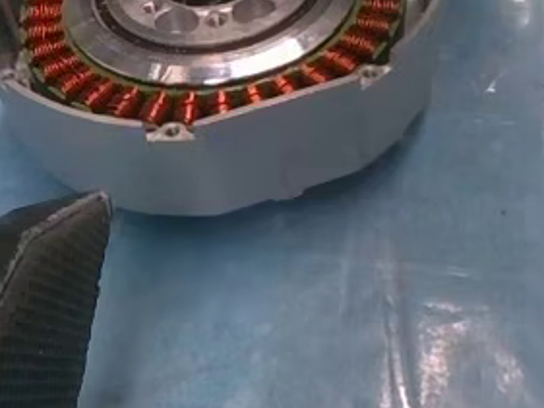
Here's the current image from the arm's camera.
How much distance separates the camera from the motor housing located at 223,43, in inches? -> 5.4 in.
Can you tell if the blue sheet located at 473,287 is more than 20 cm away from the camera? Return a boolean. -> False
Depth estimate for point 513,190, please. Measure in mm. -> 143 mm.
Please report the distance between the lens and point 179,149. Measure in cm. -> 12.0 cm.
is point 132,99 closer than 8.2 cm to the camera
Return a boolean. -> False
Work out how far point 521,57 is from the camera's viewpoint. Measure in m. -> 0.163 m.
